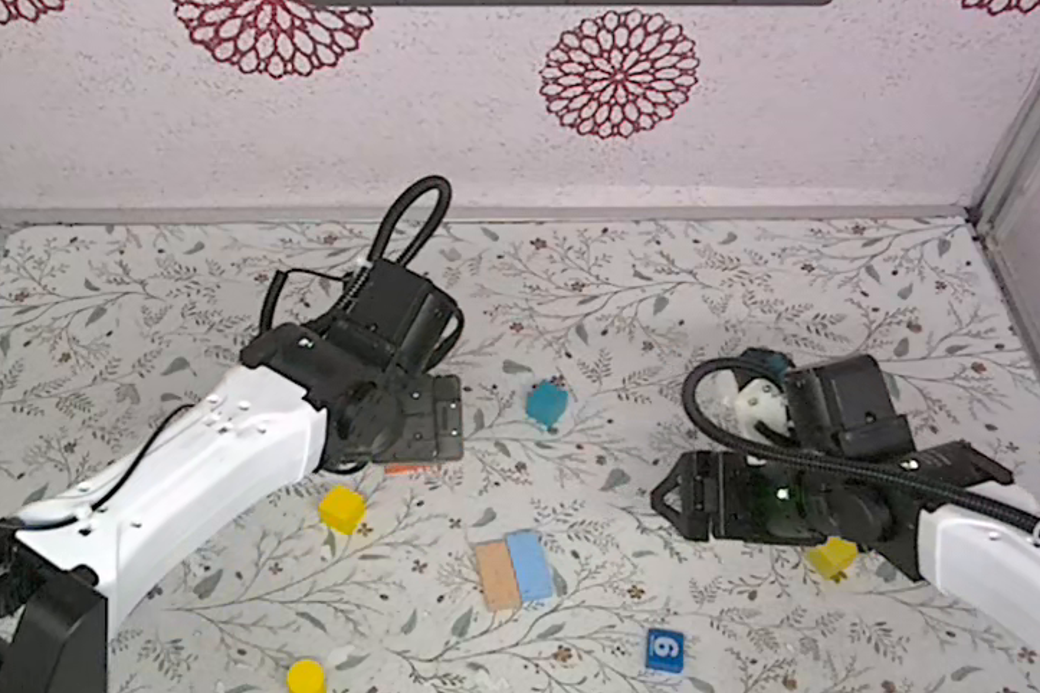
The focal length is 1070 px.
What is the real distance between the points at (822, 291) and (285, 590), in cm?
66.0
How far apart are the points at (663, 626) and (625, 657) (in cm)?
4.5
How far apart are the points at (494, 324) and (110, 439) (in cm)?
41.0
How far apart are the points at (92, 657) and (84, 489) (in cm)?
8.3
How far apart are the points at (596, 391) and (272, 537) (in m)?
0.354
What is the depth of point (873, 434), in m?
0.691
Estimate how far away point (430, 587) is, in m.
0.950
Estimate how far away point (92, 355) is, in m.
1.112
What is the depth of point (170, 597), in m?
0.941
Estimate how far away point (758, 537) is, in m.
0.790
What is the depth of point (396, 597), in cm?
94.2
